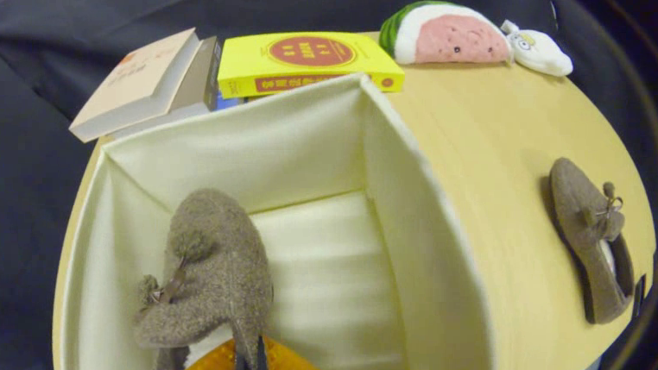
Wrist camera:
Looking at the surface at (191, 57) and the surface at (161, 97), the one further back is the surface at (191, 57).
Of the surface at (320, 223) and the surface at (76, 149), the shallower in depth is the surface at (320, 223).
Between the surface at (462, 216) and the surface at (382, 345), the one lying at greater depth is the surface at (462, 216).
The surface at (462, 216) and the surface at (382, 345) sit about 172 mm from each other.
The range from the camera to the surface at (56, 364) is 139 mm.
